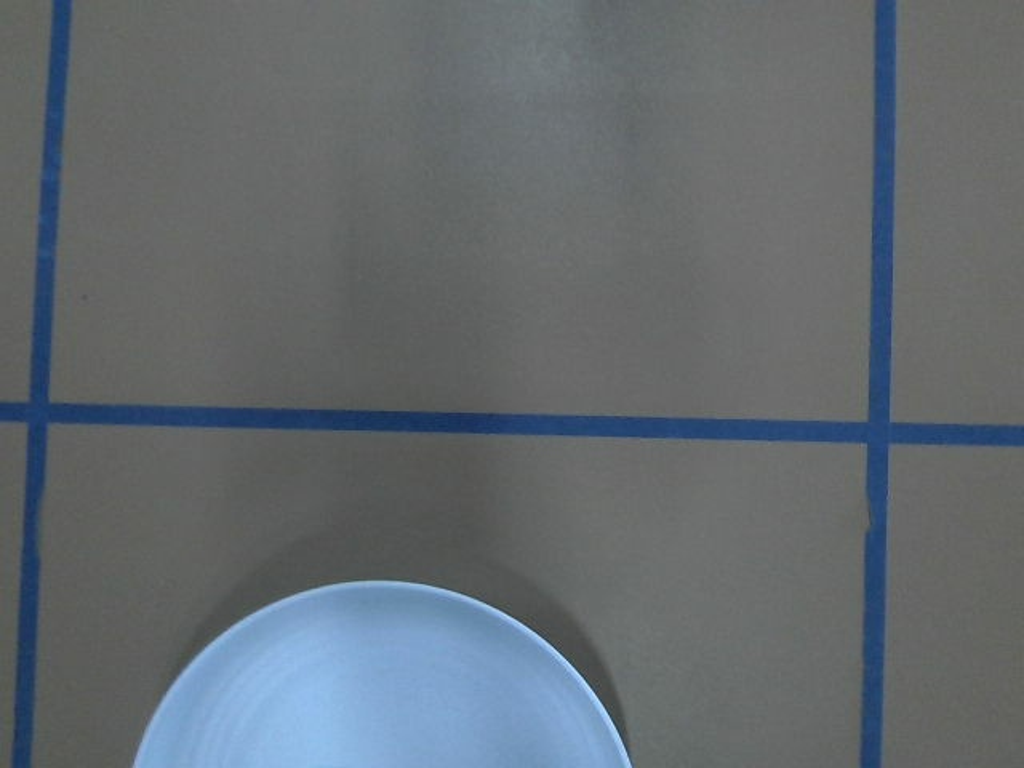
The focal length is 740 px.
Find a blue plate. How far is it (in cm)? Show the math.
Location: (360, 672)
Endpoints: (181, 674), (578, 674)
Apparent size = 578 - 181 = 397 px
Real size ≈ 17.6 cm
Depth = focal length * real size / apparent size = 740 * 17.6 / 397 = 32.8 cm
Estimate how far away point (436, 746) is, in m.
0.348
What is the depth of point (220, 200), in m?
0.359
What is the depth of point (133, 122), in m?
0.361
